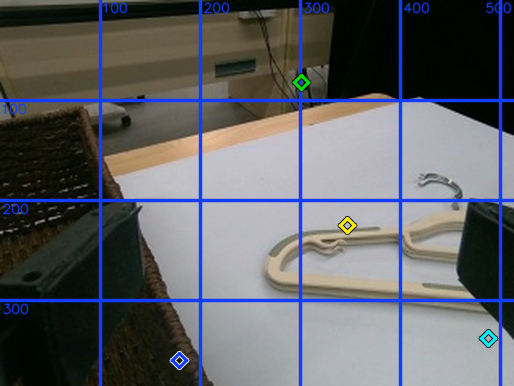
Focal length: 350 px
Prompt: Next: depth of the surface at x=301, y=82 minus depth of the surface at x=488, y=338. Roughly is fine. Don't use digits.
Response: One hundred seventy-six centimetres

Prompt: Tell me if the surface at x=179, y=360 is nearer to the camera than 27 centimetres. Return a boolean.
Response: True

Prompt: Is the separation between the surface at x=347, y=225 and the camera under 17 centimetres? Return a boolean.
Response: False

